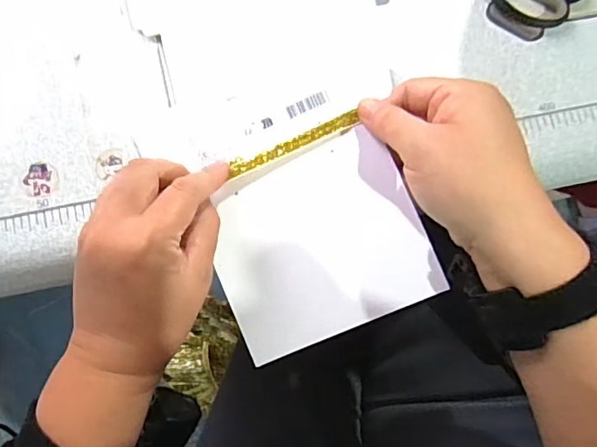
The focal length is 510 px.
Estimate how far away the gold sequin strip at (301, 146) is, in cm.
32.7
